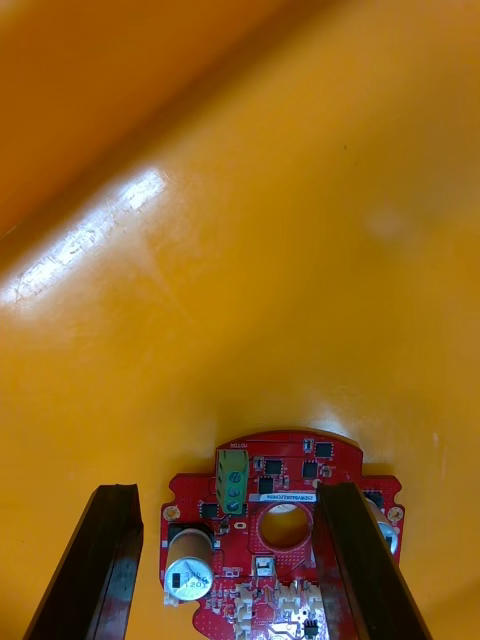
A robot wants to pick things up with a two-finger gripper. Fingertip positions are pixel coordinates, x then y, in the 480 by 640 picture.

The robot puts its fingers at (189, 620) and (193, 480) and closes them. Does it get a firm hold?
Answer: Yes

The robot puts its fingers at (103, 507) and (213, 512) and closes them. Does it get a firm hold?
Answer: No

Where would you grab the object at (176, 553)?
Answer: [[138, 548], [245, 555]]

